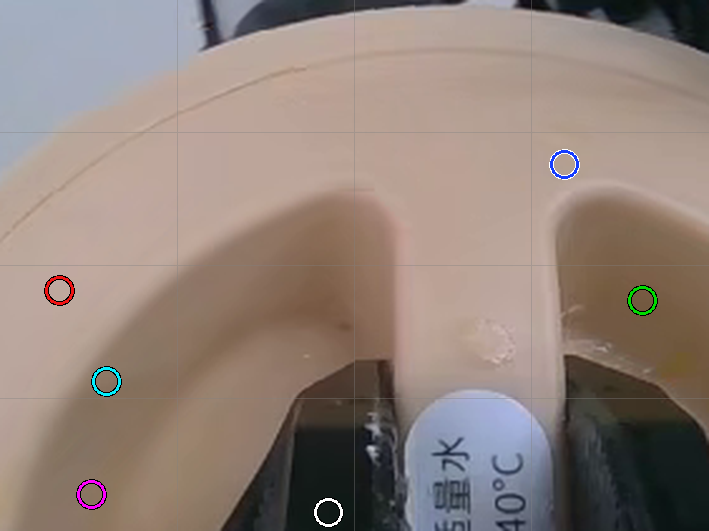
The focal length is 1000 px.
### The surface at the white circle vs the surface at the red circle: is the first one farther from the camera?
no

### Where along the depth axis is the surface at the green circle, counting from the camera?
about 11.1 centimeters

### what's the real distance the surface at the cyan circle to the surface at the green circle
about 5.9 centimeters

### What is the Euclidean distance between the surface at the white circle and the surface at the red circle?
about 4.4 centimeters

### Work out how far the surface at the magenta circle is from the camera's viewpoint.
about 9.8 centimeters

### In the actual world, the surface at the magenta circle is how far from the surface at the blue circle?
about 6.0 centimeters

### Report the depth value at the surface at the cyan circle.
about 9.8 centimeters

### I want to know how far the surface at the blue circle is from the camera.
about 10.6 centimeters

